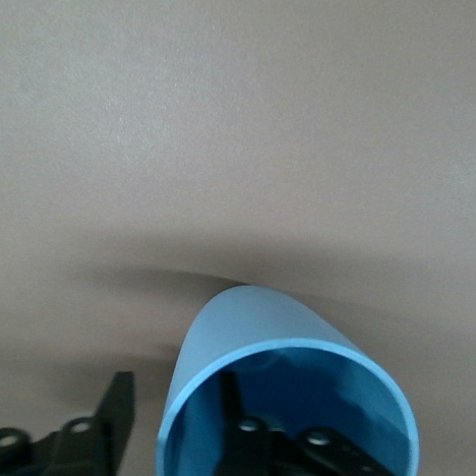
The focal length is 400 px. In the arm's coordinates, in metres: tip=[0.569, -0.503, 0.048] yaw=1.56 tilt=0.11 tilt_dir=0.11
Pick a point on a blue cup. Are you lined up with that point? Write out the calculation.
Blue cup: at (303, 377)
Where the gripper would land: (174, 394)
Offset right in the picture: about 0.063 m
Offset up in the picture: about -0.012 m (measured in the arm's xy plane; from this camera angle, the point appears above the landing spot)
Picture right, in the arm's axes = (cos(yaw), sin(yaw)) = (cos(1.56), sin(1.56)) = (0.011, 1.000)
Picture up, in the arm's axes = (-sin(yaw), cos(yaw)) = (-1.000, 0.011)
Move = offset right * picture right + offset up * picture up = 0.063 * (0.011, 1.000) + (-0.012) * (-1.000, 0.011) = (0.013, 0.063) m
New position = tip + move = (0.569, -0.503) + (0.013, 0.063) = (0.582, -0.440) m
Distance to move = sqrt(0.013^2 + 0.063^2) = 0.064 m
Lined up (within 0.02 m)? 0.064 >= 0.02, so no
